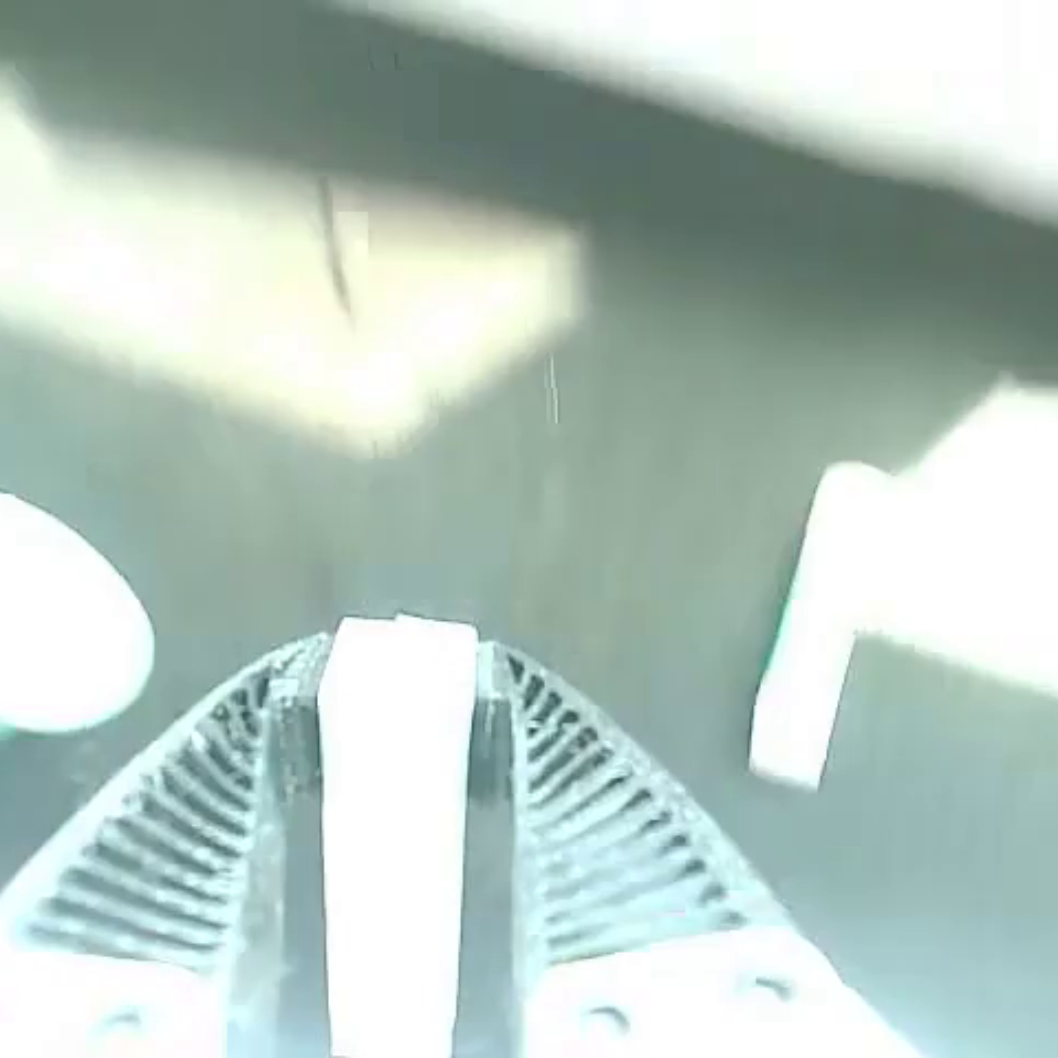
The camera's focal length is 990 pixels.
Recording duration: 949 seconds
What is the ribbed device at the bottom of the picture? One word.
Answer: Gripper
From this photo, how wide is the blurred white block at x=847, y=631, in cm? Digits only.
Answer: 2.2
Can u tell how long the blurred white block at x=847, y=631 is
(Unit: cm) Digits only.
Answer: 10.4
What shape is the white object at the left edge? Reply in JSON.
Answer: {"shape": "rounded"}
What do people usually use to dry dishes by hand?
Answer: A dish towel
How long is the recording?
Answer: 949 seconds
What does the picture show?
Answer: An overexposed view of a ribbed two-finger gripper holding a long white object above a grey-green surface, with other bright white shapes around it.
